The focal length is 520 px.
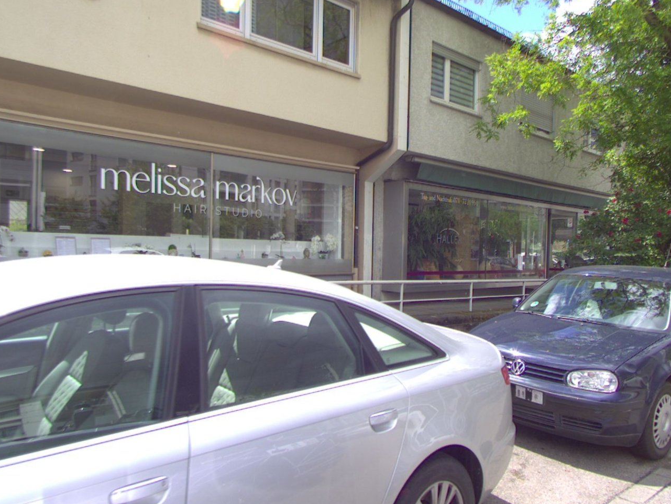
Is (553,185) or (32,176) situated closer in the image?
(32,176)

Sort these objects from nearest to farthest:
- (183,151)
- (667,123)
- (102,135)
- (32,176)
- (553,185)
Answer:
(102,135) < (183,151) < (667,123) < (32,176) < (553,185)

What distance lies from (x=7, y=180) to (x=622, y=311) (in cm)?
1364

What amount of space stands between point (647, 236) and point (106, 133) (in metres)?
9.96

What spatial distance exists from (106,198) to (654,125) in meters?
12.9

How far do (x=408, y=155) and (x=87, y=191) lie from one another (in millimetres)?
8455

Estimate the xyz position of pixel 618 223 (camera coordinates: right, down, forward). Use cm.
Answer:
(585, -56, 1105)

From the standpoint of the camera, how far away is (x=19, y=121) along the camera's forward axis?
254 inches

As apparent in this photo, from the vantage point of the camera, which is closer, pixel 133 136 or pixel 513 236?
pixel 133 136

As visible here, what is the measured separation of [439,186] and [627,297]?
5.87 metres

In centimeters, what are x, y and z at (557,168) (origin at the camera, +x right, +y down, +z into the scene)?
(622, -224, 1496)

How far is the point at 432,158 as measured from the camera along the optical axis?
1156 centimetres

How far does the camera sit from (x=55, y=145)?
675 centimetres

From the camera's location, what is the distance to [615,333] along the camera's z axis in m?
4.48

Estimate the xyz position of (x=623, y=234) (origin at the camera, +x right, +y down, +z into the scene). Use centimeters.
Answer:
(579, -33, 1075)

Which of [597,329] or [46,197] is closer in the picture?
[597,329]

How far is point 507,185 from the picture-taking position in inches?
537

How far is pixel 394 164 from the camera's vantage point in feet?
38.9

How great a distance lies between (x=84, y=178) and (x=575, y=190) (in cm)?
1426

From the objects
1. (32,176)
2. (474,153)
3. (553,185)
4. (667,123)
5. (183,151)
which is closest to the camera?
(183,151)

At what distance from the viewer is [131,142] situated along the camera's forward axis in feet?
25.0

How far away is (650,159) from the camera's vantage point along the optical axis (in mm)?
12406

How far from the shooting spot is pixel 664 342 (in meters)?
4.27
